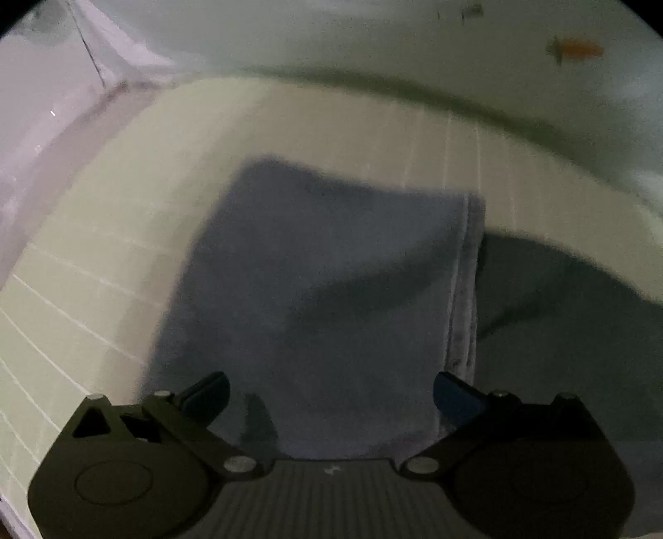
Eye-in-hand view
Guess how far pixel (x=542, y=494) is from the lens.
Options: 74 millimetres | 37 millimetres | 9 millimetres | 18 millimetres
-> 37 millimetres
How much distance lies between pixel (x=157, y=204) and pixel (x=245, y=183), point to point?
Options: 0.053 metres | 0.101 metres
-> 0.101 metres
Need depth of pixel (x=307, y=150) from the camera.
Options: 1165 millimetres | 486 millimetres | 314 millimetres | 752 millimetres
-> 314 millimetres
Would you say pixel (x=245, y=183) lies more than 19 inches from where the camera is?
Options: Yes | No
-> No
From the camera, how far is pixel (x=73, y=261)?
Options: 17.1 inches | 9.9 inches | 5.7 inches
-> 9.9 inches
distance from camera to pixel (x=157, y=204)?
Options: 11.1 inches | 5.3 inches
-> 11.1 inches
